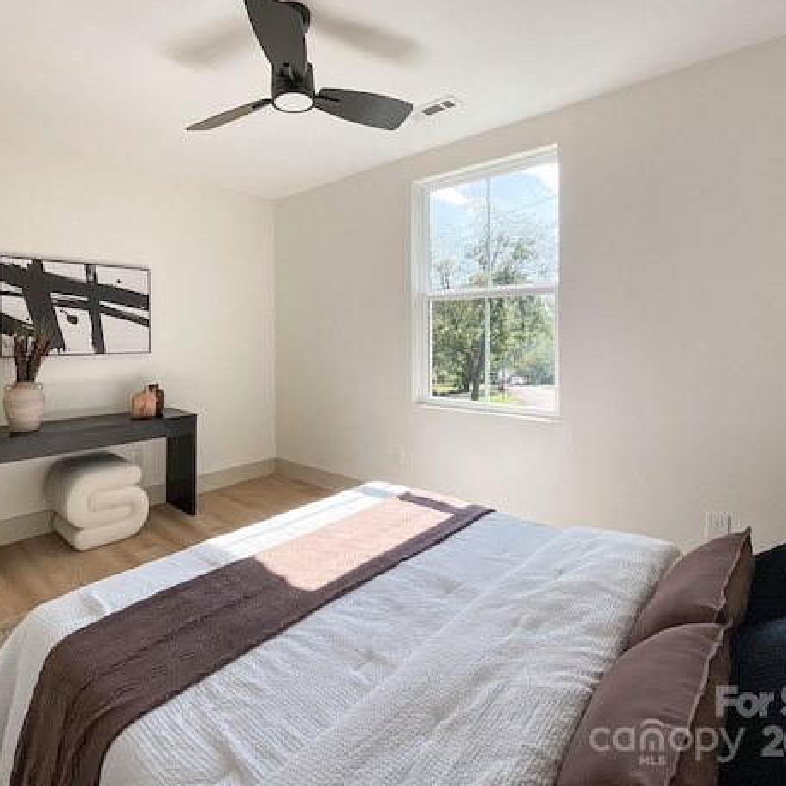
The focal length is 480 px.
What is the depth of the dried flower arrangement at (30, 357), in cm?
290.0
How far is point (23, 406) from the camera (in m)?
2.803
